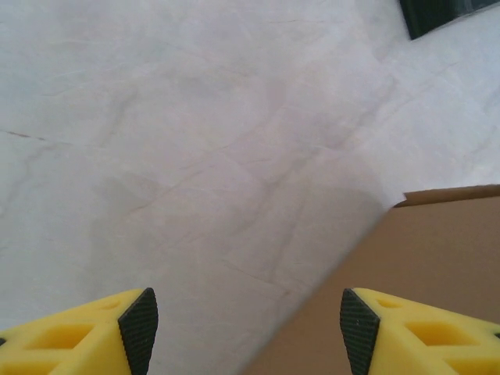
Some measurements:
[request] How far is the cardboard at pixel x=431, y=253 from the end effector fingertips? (Unit: meters) Use a full sentence.
[reply] The straight-line distance between the gripper tips and the cardboard is 0.136 meters.
